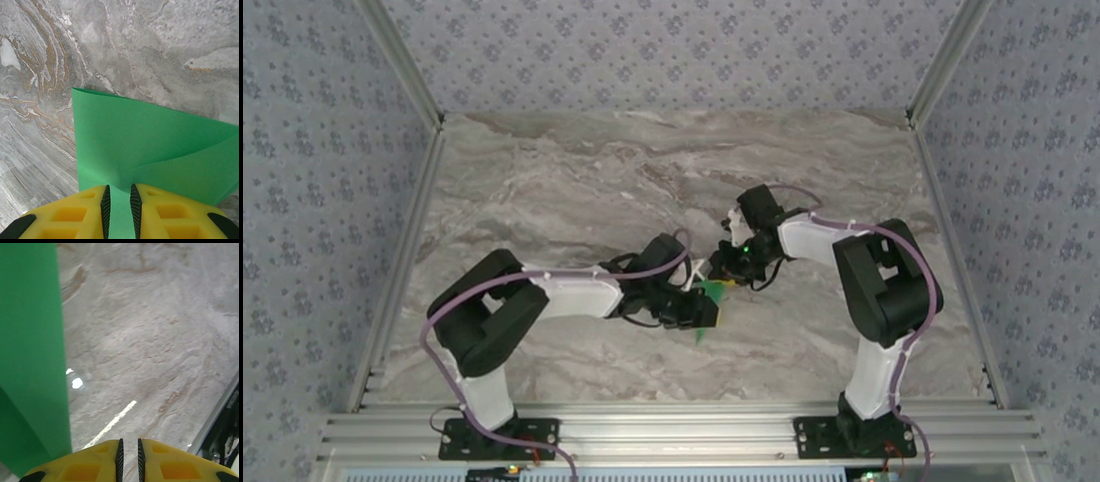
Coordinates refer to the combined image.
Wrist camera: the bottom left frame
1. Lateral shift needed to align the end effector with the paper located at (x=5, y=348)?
Left by 1.7 in.
